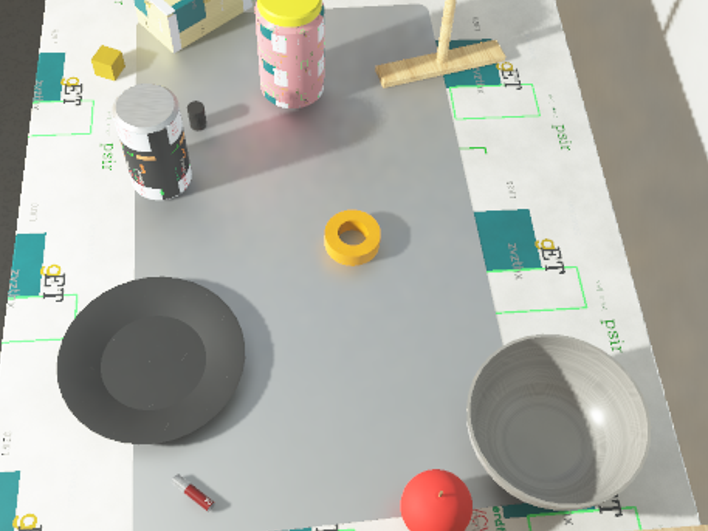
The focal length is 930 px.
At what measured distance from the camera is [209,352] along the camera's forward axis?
928 mm

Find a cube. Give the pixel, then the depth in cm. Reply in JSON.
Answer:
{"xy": [107, 62], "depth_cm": 109.8}

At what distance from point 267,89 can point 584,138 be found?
0.378 meters

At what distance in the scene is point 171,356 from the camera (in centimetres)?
92.6

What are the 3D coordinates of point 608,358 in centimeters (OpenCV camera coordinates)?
(23.8, 8.7, 86.9)

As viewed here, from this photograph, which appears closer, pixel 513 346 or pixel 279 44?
pixel 513 346

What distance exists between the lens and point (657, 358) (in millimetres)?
1402

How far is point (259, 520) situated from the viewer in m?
0.848

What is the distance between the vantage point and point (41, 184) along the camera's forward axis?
1035 millimetres

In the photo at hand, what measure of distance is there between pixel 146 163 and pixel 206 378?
9.20 inches

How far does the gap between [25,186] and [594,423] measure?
0.653m

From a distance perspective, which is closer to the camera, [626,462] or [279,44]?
[626,462]

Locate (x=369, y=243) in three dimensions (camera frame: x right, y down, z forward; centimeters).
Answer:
(1.7, -2.3, 98.6)

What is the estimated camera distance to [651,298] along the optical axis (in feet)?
4.637

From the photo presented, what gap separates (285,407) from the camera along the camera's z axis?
90.6 cm

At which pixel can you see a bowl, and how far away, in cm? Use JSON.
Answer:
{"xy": [558, 421], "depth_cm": 90.3}

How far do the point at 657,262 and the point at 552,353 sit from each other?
1.837ft

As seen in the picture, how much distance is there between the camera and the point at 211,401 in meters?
0.893

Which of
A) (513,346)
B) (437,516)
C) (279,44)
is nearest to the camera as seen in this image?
(437,516)

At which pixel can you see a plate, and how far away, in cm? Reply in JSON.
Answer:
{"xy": [151, 359], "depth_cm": 92.4}
